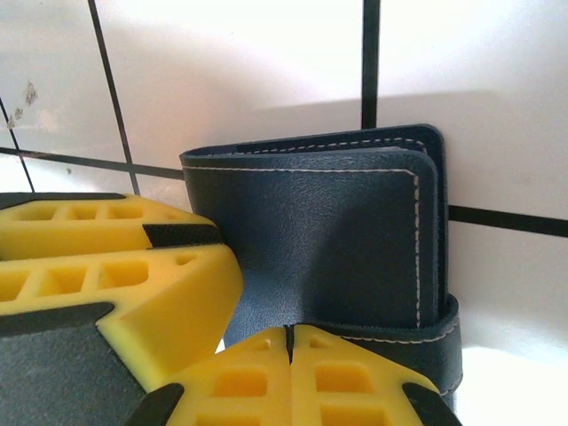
Camera-to-point (461,232) range?
(1) 83mm
(2) 41mm
-> 1
Camera-to-point (377,267) range?
(1) 117mm
(2) 50mm
(3) 178mm
(4) 76mm
-> 4
Camera-to-point (260,257) range?
(1) 50mm
(2) 96mm
-> 2
Camera-to-point (231,310) range?
(1) 200mm
(2) 46mm
(3) 96mm
(4) 22mm
-> 3
Camera-to-point (351,179) range?
(1) 72mm
(2) 153mm
(3) 327mm
-> 1
Camera-to-point (328,294) range?
(1) 147mm
(2) 51mm
(3) 87mm
(4) 30mm
-> 3
